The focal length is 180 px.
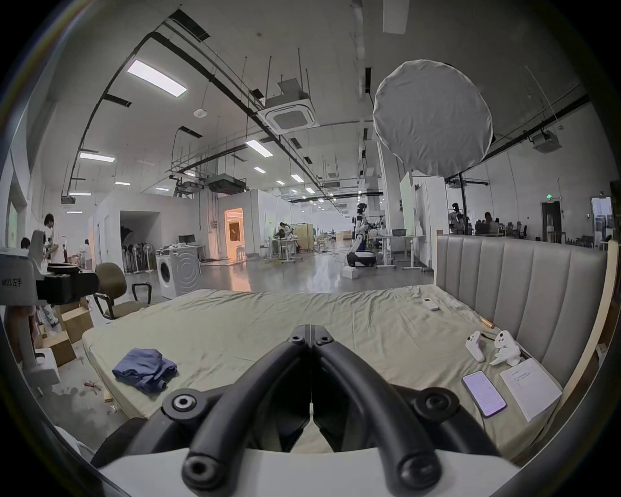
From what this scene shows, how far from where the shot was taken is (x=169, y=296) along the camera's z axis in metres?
2.36

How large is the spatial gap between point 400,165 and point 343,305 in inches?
245.83

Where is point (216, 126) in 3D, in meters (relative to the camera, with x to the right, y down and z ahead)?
(-3.392, -4.394, 5.049)

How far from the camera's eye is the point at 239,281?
3911mm

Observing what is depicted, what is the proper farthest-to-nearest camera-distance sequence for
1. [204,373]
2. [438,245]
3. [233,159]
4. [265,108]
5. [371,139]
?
1. [233,159]
2. [371,139]
3. [265,108]
4. [438,245]
5. [204,373]

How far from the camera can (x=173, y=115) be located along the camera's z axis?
3.75m

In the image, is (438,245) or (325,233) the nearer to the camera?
(438,245)

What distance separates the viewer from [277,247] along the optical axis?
7.20 m

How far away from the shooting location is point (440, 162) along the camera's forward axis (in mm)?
991

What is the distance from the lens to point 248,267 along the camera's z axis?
5.52 meters

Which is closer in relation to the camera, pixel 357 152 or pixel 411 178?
pixel 411 178

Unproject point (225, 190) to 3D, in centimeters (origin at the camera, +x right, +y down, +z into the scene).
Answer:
(-365.5, -248.1, 708.4)

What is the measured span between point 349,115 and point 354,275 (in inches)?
222.03

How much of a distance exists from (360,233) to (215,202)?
6.71 m

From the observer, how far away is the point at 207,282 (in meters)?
3.78

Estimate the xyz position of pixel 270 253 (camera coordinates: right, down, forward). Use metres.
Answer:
(-1.595, 0.206, 7.094)

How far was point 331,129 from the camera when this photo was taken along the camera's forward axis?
6237mm

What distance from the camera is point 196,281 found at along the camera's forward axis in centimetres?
271.5

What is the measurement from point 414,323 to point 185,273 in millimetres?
3082

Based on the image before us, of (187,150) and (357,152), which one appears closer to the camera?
(187,150)

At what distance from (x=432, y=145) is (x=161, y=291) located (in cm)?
402.0

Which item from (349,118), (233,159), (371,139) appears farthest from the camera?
(233,159)

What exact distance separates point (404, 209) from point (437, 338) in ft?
14.19
